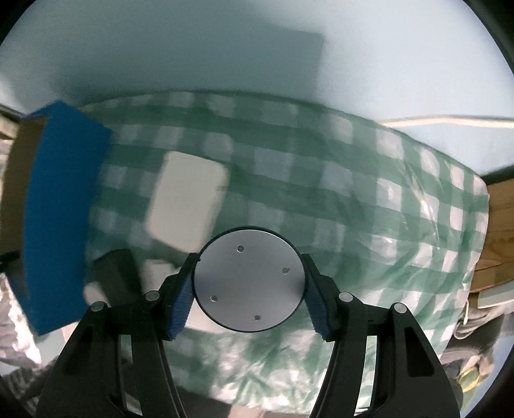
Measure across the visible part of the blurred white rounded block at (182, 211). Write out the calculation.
True size ≈ 8.4 cm
Opposite edges: (171, 246), (201, 157)
Size in the image = √((201 - 171)² + (246 - 157)²) = 94 px
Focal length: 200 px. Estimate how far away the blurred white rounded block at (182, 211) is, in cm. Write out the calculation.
Depth = focal length · true size / size in the image = 200 · 8.4 / 94 = 17.9 cm
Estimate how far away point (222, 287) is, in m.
0.09
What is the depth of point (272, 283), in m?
0.10
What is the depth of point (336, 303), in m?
0.07
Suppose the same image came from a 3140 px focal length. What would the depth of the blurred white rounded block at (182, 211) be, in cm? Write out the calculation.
Depth = focal length · true size / size in the image = 3140 · 8.4 / 94 = 280.6 cm
